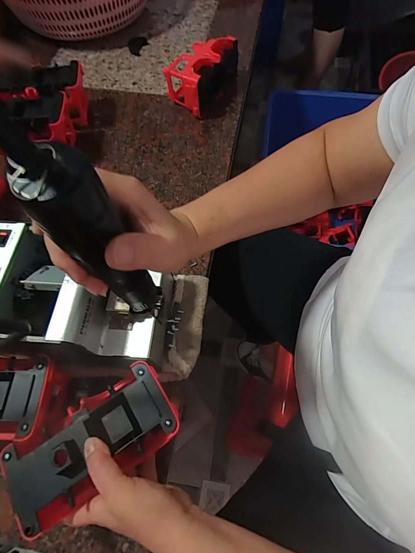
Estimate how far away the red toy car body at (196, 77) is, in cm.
59.6
